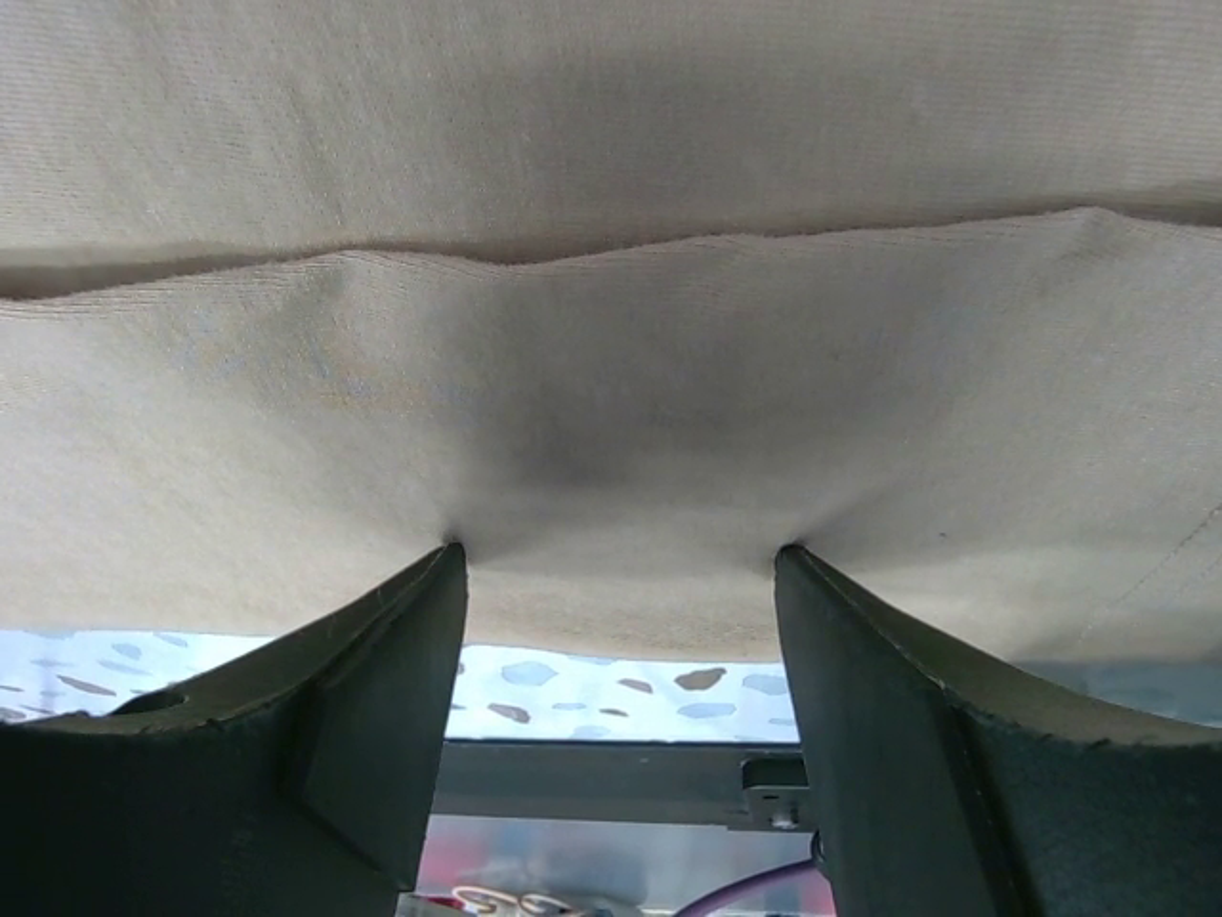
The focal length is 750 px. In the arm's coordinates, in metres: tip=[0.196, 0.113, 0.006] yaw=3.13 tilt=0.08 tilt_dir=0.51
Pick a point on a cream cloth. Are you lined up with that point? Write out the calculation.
Cream cloth: pixel (264, 400)
Going straight down, the gripper lands at: (619, 555)
Gap right in the picture ≈ -0.056 m
Gap up in the picture ≈ 0.043 m
Picture right, in the arm's axes = (cos(yaw), sin(yaw)) = (cos(3.13), sin(3.13)) = (-1.000, 0.012)
Picture up, in the arm's axes = (-sin(yaw), cos(yaw)) = (-0.012, -1.000)
Move = gap right * picture right + gap up * picture up = -0.056 * (-1.000, 0.012) + 0.043 * (-0.012, -1.000) = (0.055, -0.044) m
Goal = tip + move = (0.196, 0.113) + (0.055, -0.044) = (0.251, 0.069) m
Length of the move = sqrt(0.055^2 + (-0.044)^2) = 0.070 m
Lined up (within 0.02 m)? 0.070 >= 0.02, so no
